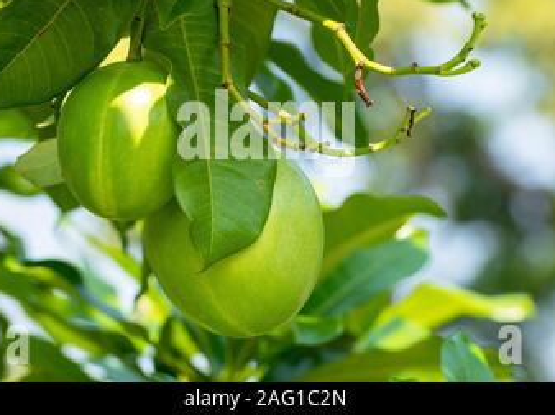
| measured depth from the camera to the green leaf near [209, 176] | 87 cm |
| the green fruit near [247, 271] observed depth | 87 cm |
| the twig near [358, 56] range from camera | 87 cm |
